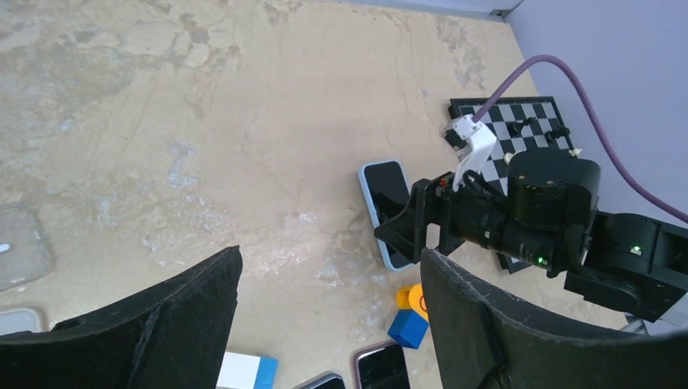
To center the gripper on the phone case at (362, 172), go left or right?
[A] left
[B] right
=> [B]
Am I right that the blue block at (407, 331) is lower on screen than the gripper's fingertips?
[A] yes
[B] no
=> [A]
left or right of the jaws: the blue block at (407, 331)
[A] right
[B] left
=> [A]
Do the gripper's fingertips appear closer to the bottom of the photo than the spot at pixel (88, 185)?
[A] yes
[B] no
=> [A]
